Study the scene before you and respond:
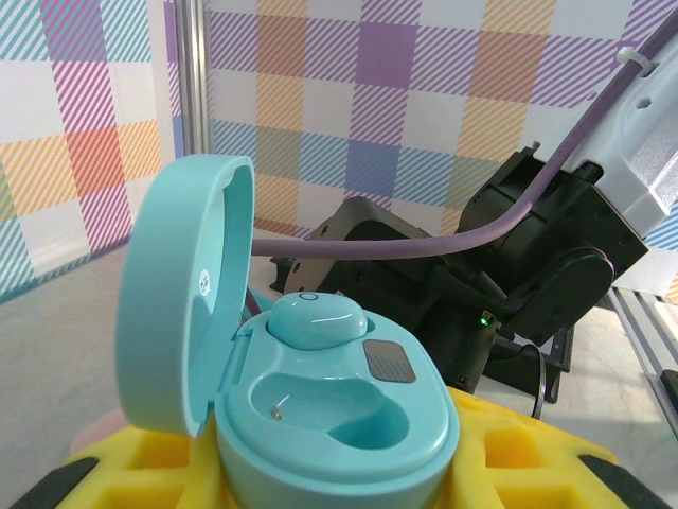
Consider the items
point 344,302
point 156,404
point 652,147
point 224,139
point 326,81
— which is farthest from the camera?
point 224,139

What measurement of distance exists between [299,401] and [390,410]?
1.5cm

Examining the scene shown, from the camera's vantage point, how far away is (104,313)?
0.477 metres

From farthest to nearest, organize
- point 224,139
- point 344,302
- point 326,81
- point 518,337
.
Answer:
1. point 224,139
2. point 326,81
3. point 518,337
4. point 344,302

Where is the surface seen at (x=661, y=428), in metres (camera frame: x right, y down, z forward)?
(0.308, 0.162, 0.386)

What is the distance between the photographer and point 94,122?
584mm

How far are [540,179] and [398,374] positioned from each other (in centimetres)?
16.7

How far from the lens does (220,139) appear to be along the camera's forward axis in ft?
2.574

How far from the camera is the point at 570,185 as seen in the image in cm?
19.2

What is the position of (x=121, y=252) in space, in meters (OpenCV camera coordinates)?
(-0.313, -0.004, 0.611)

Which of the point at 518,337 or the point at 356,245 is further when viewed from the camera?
the point at 518,337

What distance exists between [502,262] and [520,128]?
1.585 ft

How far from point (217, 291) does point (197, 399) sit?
3.2 cm

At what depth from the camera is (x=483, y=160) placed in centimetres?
64.3

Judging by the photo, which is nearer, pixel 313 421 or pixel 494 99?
pixel 313 421

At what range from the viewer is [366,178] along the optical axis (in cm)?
71.8

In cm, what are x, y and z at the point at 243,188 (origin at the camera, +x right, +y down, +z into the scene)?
(-1.8, -1.4, 8.5)

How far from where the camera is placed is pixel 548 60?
1.861 ft

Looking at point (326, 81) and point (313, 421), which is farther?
point (326, 81)

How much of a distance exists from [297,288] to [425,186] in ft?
1.685

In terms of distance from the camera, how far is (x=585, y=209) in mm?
188

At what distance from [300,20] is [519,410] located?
625 millimetres

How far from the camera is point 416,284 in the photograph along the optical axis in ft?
0.684
